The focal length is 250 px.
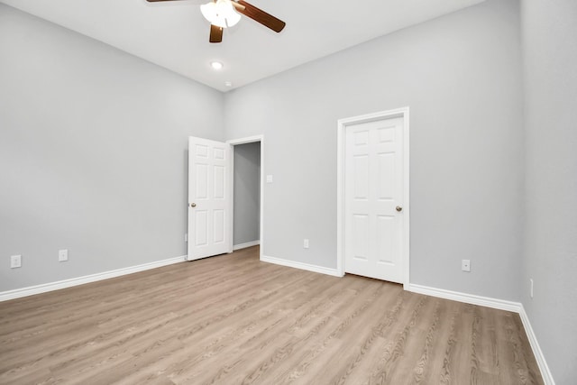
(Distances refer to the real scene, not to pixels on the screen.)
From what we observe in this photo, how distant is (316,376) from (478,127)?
273cm

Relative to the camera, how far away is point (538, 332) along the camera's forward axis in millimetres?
1718

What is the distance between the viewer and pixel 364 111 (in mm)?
3322

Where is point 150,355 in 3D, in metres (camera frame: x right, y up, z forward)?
(-0.95, -1.13, 1.75)

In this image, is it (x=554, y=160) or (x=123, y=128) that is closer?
(x=554, y=160)

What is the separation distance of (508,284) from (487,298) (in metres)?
0.24

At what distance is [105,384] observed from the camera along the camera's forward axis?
1.47 meters

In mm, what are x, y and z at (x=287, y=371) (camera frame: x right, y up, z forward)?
(-8, -1126, 1590)

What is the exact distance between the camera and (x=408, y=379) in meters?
1.53

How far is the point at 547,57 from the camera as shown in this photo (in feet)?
5.07

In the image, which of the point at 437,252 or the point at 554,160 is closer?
the point at 554,160

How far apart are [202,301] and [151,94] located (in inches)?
126

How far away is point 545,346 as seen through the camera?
1.53 metres

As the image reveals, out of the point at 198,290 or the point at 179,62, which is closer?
the point at 198,290

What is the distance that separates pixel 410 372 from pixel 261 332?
1.09 m

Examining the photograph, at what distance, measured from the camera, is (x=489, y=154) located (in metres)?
2.55

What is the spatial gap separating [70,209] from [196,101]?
8.38 feet

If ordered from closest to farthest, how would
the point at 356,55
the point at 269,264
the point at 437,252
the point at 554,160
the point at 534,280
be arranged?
the point at 554,160 < the point at 534,280 < the point at 437,252 < the point at 356,55 < the point at 269,264

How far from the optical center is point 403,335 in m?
2.00

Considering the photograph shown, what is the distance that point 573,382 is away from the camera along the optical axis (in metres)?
1.11

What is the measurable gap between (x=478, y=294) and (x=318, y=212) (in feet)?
6.62

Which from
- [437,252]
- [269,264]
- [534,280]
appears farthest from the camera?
[269,264]

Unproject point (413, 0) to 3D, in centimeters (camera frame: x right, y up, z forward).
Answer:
(129, 198, 262)
